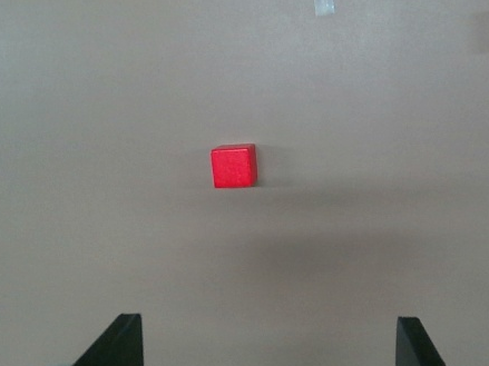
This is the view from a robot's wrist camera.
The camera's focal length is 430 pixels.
- Would the hand remain short of the red block near (x=234, y=166) following a 0.3 metres forward move along its axis?
A) Yes B) No
- A
- need to line the fingers up with the red block near (x=234, y=166), which way, left or right?
A) left B) right
- A
- For the gripper to line up with the red block near (x=234, y=166), what vertical move in the gripper's frame is needed?
A) 0.025 metres down B) 0.025 metres up
- B
